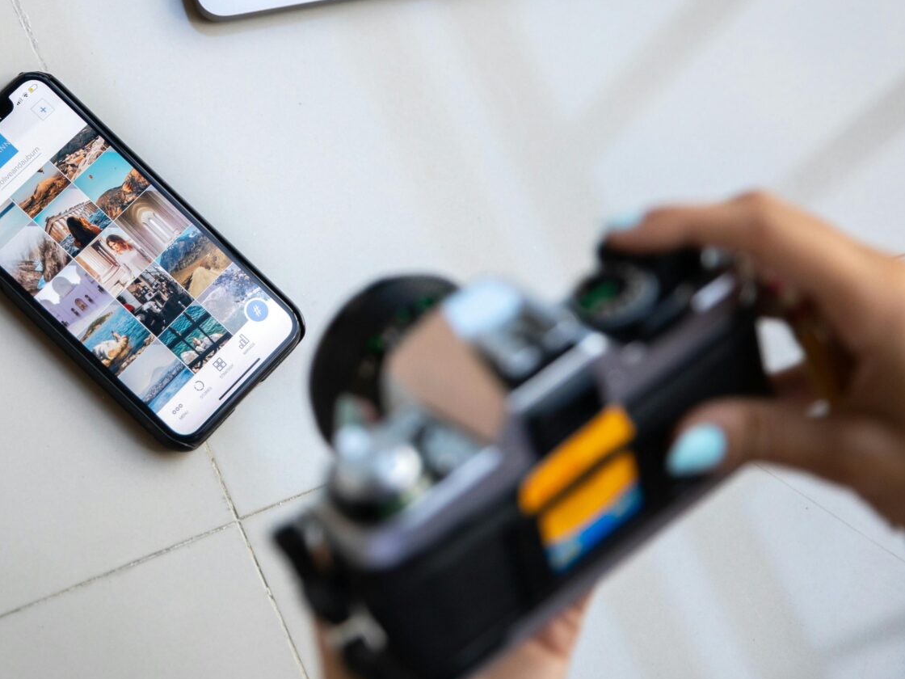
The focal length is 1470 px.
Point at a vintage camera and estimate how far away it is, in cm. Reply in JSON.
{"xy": [505, 449], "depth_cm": 37.9}
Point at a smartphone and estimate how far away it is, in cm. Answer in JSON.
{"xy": [107, 259], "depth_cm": 54.5}
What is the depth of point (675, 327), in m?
0.406
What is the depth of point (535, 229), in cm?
59.0
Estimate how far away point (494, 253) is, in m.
0.585
